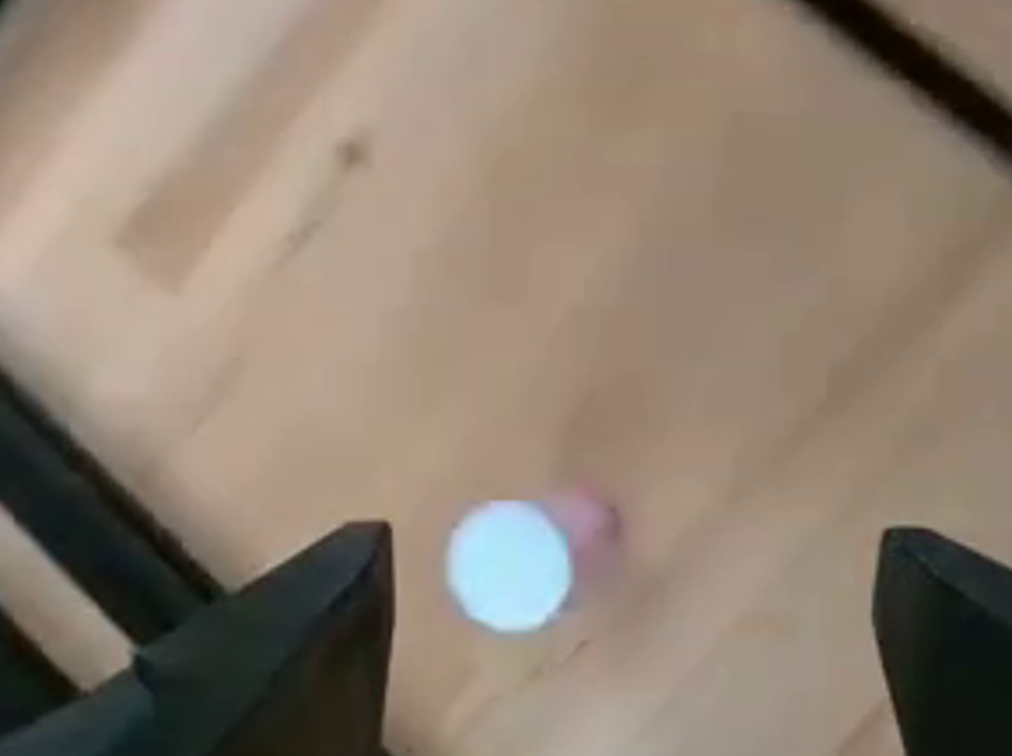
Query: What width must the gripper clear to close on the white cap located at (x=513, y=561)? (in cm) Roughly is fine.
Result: Around 3 cm across.
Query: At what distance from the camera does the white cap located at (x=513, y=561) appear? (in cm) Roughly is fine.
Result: Looks like 24 cm.
